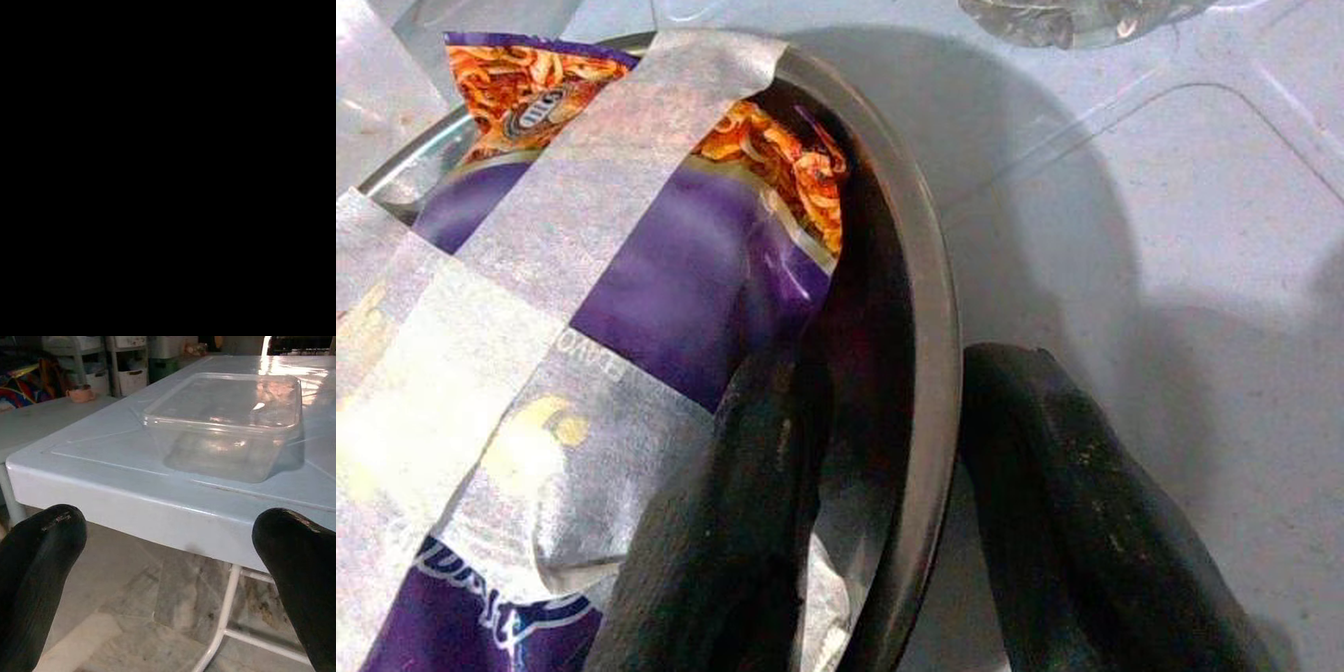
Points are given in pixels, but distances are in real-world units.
Point 159,585 lies at a distance from point 184,628 of about 17.8 cm.
Of point 159,585 and point 21,381, the camera is farther from point 21,381.
In camera coordinates, point 200,594 has a depth of 99.1 cm.
From the lens, point 192,499 is about 21.0 cm away.
How much farther point 184,628 is than point 290,479 from the camera: 66.2 cm.
From the lens, point 62,438 is about 31.7 cm away.
